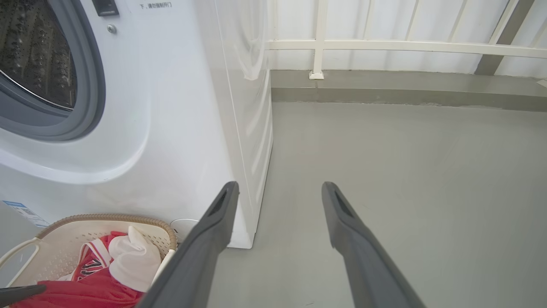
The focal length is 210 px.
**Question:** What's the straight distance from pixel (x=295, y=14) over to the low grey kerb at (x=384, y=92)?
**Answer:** 22.0 inches.

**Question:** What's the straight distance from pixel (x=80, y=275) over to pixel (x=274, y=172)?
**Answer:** 20.2 inches.

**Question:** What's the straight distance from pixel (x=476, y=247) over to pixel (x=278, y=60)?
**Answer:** 44.0 inches.

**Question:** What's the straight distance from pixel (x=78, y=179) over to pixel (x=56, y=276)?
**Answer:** 8.4 inches.

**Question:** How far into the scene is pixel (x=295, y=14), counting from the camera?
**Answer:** 38.4 inches.

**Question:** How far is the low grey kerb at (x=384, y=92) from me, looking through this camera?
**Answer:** 38.4 inches.

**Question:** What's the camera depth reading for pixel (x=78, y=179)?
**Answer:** 14.3 inches.

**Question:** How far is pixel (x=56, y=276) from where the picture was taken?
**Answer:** 15.5 inches.

